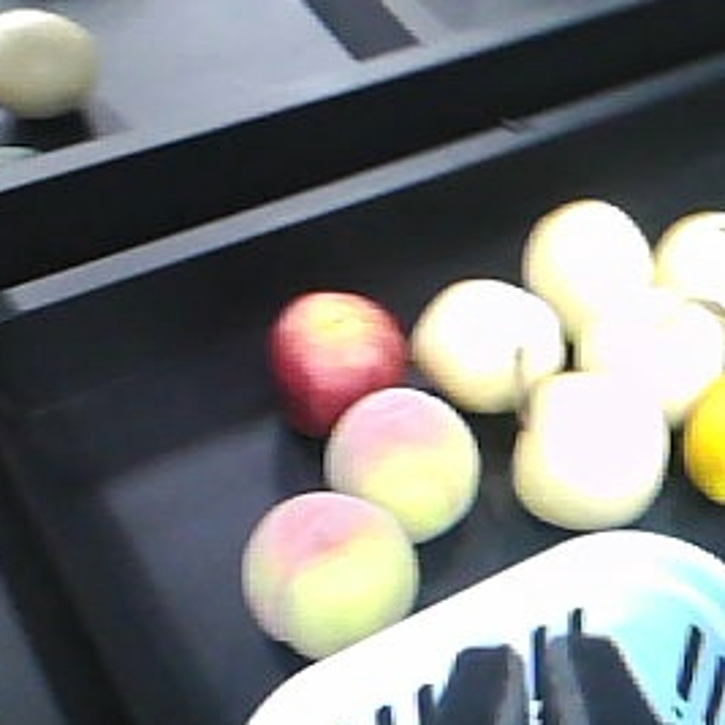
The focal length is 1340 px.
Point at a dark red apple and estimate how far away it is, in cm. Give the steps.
Position in the image: (335, 343)
Endpoints: (278, 388), (389, 310)
Size in pixels = sqrt((389 - 278)^2 + (388 - 310)^2) = 136 px
Real size: about 7.4 cm
Depth = focal length * real size / size in pixels = 1340 * 7.4 / 136 = 72.9 cm
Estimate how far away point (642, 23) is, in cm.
99.0
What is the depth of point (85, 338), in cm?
74.7
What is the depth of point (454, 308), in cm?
73.4
